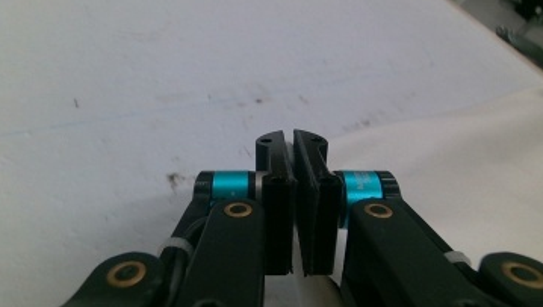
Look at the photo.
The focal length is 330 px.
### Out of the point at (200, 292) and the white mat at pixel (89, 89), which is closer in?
The point at (200, 292).

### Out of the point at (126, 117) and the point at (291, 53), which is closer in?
The point at (126, 117).

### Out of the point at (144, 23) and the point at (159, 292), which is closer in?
The point at (159, 292).

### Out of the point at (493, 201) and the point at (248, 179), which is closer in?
The point at (248, 179).

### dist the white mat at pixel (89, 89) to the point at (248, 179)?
111 mm.

